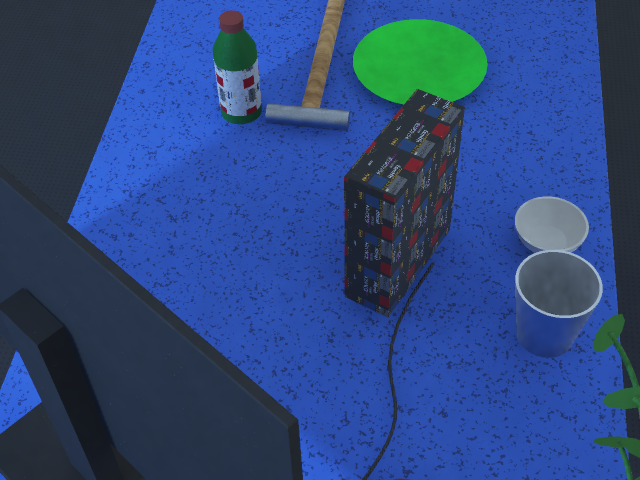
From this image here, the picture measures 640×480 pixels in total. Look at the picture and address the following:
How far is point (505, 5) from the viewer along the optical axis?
4.791 ft

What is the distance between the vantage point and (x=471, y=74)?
134.3 cm

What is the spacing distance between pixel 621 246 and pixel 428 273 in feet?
3.739

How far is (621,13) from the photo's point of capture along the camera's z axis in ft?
8.752

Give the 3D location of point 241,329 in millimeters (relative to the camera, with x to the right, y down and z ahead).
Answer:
(-88, 101, 1091)

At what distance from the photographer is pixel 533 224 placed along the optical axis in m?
1.172

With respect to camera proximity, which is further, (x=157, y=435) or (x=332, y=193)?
(x=332, y=193)

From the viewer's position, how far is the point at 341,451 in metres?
0.991

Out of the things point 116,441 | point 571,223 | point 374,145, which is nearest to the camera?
point 116,441

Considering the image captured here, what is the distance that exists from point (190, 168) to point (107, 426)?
46.4cm

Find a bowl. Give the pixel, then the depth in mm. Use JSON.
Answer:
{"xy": [551, 224], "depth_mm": 1173}

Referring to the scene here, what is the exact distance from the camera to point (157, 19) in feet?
4.782

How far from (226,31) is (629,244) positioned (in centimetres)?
126.1

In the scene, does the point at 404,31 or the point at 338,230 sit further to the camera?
the point at 404,31

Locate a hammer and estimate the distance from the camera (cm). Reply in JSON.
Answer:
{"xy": [316, 84], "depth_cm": 131.7}

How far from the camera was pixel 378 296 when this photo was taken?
1076mm

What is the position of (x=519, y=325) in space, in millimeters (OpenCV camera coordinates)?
(215, 92, 1045)

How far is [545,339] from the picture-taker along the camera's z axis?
102.3 cm

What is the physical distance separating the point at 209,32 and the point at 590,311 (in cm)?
73.4
